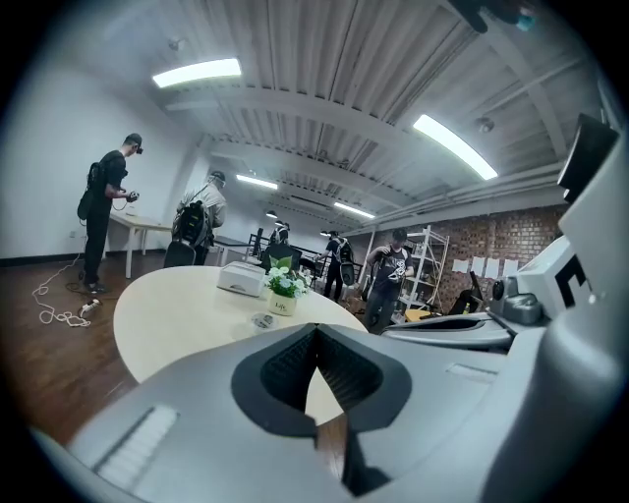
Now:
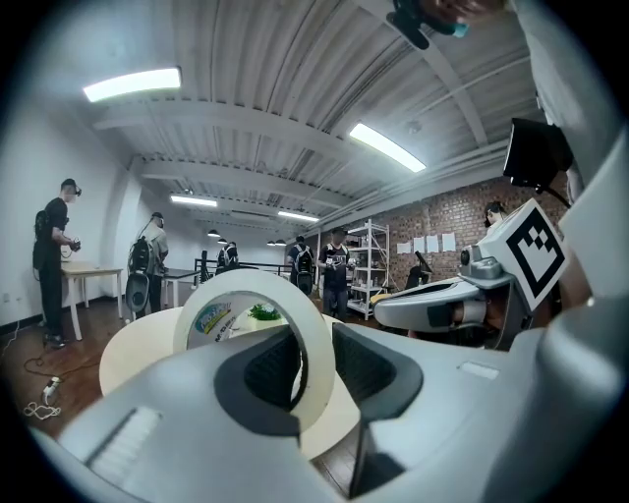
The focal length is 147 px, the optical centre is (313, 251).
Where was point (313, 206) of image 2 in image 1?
[371, 202]
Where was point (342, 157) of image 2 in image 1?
[406, 153]
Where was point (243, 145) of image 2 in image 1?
[306, 133]
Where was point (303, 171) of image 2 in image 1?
[364, 164]
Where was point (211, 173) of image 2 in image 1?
[275, 157]
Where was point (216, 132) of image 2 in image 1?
[281, 118]
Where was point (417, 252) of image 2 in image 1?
[472, 274]
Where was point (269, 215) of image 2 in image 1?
[326, 205]
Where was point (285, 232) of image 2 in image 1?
[340, 224]
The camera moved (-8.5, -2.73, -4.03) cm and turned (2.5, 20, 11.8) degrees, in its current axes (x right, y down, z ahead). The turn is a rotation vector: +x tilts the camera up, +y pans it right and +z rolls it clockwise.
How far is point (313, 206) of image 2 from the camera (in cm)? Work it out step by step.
Same point in image 1: (371, 202)
Lens distortion: small
With the camera's turn undone = (371, 202) rotated by (-2.5, -20, -11.8) degrees = (307, 207)
Disparity in x = 307 - 313 = -6 px, too small to triangulate
Estimated depth: about 463.3 cm
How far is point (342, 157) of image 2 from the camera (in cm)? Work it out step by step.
Same point in image 1: (406, 153)
Lens distortion: too large to triangulate
Estimated depth: about 206.3 cm
